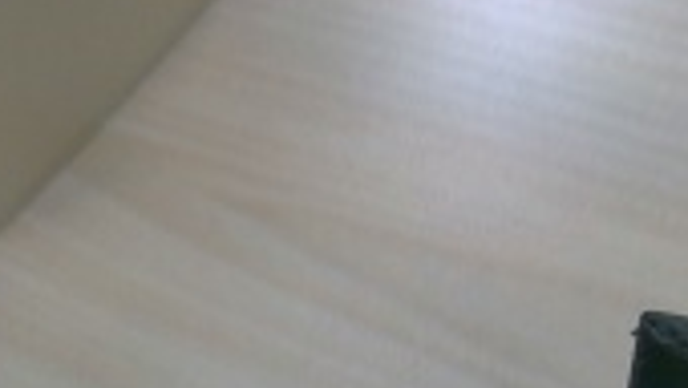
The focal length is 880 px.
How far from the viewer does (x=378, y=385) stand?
0.164 meters

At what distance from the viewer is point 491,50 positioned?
0.228m

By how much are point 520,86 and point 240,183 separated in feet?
0.239

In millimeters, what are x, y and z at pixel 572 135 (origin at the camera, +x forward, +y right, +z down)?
(211, 51, -13)

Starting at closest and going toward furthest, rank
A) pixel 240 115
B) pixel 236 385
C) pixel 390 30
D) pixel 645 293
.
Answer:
pixel 236 385
pixel 645 293
pixel 240 115
pixel 390 30

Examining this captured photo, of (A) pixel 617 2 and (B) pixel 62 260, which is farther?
(A) pixel 617 2

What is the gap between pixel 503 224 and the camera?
0.192 metres

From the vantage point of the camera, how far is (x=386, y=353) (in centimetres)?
16.9

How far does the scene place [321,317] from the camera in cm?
17.2

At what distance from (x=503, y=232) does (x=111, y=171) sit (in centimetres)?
8.5

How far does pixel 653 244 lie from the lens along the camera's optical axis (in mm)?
193

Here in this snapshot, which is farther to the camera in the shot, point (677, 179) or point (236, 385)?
point (677, 179)

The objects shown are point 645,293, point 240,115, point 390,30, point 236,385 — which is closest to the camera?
point 236,385

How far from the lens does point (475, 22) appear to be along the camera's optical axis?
0.771 ft

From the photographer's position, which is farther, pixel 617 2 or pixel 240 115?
pixel 617 2

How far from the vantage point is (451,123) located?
210mm

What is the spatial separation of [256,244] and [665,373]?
0.342 ft

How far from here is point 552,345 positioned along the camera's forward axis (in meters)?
0.174

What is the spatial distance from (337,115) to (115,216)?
58 millimetres

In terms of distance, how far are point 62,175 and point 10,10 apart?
0.169ft

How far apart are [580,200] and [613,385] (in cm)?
4.5

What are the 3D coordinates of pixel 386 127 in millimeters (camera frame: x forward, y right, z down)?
(207, 9, -15)

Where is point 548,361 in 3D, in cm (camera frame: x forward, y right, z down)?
(17.2, 3.8, 3.2)
